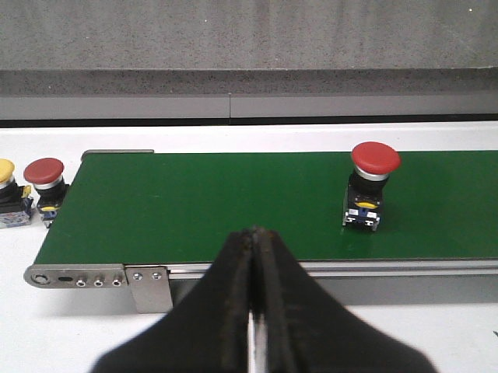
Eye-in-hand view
If you extend the line from the yellow button at [5, 165] through the red button at [377, 158] beyond the red button at [377, 158], does it keep heading left or right horizontally? Answer in JSON. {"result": "right"}
Turning the picture a quarter turn clockwise, is the red button at [377, 158] then above or below the yellow button at [5, 165]? Answer in JSON. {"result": "below"}
